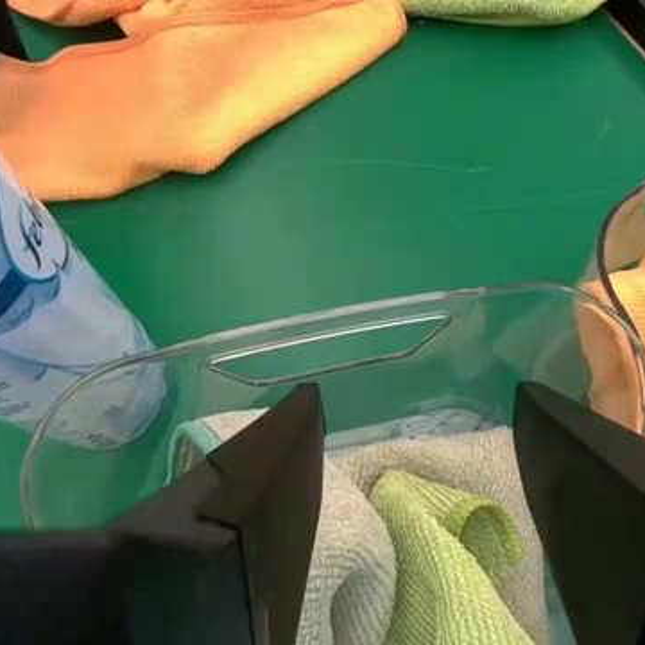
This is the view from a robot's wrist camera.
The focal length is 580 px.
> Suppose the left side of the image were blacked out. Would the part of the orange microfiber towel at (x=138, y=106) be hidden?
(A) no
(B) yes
B
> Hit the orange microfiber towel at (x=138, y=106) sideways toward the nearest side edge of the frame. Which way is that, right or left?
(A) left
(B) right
A
